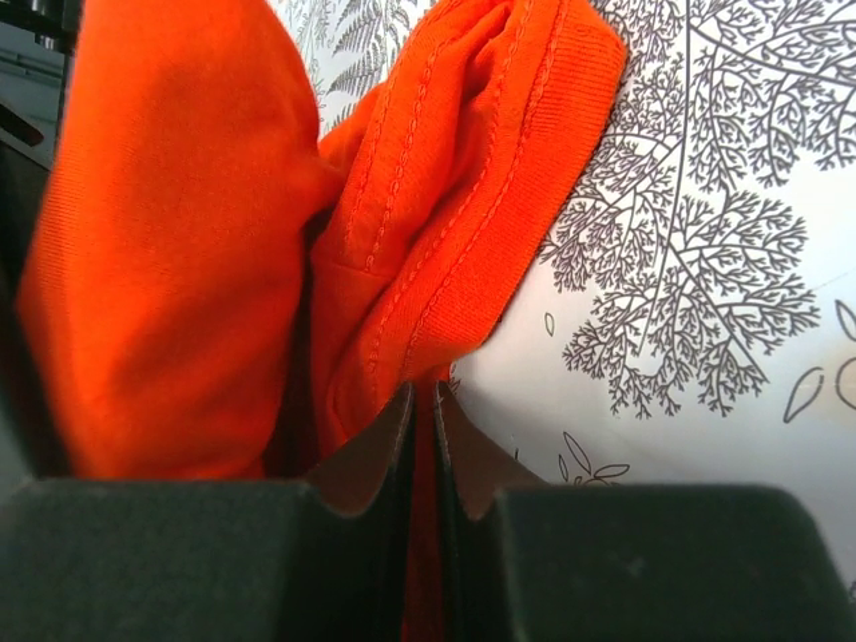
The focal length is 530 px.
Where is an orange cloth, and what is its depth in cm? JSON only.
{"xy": [158, 294], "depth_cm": 8.9}
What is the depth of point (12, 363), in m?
0.080
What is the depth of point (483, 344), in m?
0.142
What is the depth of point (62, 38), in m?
0.349
